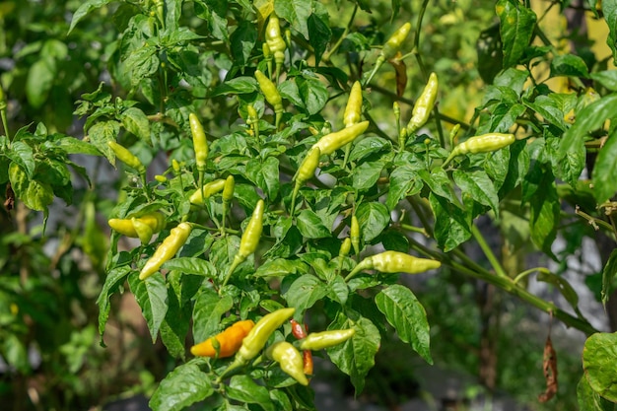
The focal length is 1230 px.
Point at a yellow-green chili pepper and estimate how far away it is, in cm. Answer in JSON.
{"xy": [394, 264], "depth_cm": 69.2}
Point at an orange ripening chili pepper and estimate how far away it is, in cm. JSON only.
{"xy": [224, 341], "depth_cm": 67.0}
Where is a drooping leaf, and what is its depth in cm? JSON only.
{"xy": [355, 348], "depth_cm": 69.6}
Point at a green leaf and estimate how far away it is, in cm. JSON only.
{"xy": [544, 211], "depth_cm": 84.0}
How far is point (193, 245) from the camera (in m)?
0.736
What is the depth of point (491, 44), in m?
1.039
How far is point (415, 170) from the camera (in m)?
0.714
